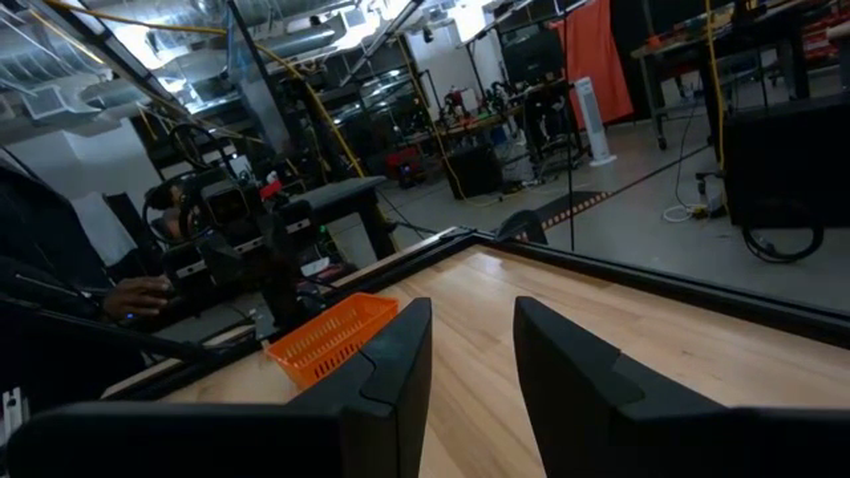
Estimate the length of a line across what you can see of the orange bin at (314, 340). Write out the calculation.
True span ≈ 15.3 cm
Edges: (284, 370), (390, 299)
Span in pixels = √((390 − 284)² + (370 − 299)²) = 128 px
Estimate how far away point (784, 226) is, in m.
1.99
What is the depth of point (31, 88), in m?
3.75
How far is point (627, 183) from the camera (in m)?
3.46
